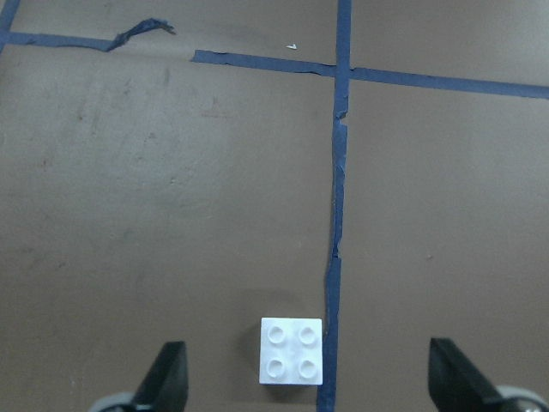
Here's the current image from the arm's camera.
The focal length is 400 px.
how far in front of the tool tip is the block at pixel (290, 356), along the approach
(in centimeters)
3.8 cm

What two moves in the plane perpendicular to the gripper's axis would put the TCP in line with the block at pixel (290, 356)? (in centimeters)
left 0.5 cm / down 2.0 cm

